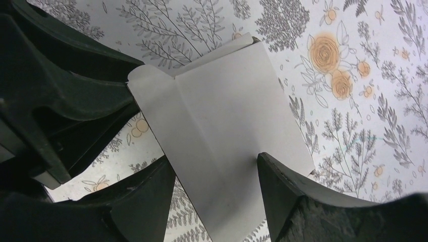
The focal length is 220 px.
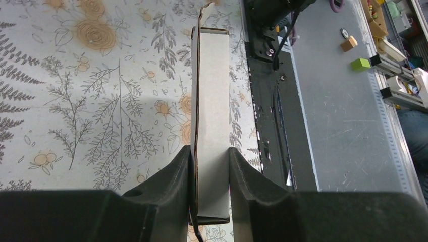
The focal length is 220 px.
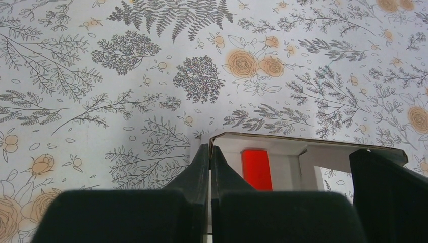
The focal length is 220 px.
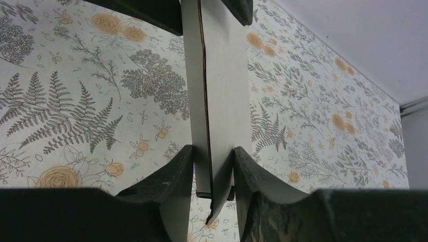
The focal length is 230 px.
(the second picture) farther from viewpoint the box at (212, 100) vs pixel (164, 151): pixel (164, 151)
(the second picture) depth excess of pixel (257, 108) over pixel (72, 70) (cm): 12.7
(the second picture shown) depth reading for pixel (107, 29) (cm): 27.0
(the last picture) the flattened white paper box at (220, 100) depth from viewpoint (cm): 14.0
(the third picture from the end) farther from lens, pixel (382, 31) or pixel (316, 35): pixel (382, 31)
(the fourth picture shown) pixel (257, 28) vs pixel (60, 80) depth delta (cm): 22.9
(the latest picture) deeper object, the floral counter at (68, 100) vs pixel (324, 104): pixel (324, 104)
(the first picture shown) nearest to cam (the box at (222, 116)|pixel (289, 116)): box at (222, 116)
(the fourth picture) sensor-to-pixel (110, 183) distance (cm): 26.3
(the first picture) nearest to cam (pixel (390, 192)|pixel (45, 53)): pixel (45, 53)
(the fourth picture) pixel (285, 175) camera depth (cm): 38.3
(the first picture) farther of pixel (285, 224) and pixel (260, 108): pixel (260, 108)
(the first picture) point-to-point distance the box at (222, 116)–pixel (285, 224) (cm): 7.4
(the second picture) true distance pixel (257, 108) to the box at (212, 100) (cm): 23.1
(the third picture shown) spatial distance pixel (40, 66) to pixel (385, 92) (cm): 43.4
